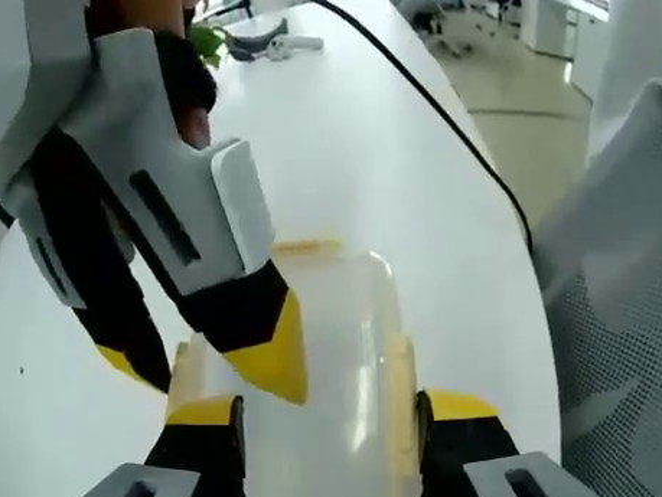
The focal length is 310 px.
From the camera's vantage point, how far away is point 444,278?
219 millimetres

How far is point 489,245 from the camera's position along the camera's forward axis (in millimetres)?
228

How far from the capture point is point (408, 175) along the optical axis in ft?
0.960

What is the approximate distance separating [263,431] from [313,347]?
70 millimetres

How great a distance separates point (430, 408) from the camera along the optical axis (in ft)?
0.279

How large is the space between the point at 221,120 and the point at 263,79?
158 mm

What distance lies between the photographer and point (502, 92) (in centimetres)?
181.2

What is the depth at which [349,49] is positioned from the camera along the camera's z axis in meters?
0.568

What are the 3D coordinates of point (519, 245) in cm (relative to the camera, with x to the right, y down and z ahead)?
(15.8, -0.3, 22.2)

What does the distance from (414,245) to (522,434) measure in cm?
16.8

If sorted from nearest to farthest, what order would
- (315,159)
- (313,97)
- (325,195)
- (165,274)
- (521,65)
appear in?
(165,274) < (325,195) < (315,159) < (313,97) < (521,65)

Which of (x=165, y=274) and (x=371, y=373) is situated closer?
(x=165, y=274)

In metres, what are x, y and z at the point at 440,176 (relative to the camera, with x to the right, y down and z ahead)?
(0.108, -0.071, 0.283)

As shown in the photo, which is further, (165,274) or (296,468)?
(296,468)

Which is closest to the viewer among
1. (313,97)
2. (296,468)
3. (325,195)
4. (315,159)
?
(296,468)

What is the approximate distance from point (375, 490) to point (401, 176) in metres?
0.269

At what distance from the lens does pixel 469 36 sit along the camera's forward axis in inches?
104.21

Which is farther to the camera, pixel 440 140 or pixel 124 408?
pixel 440 140

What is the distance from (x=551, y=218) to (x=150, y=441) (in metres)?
0.382

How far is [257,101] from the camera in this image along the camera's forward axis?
0.475m

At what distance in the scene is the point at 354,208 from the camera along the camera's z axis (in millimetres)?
278

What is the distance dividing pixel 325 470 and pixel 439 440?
4.92 inches

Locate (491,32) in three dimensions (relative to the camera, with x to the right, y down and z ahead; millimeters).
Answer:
(2023, -2734, 2741)
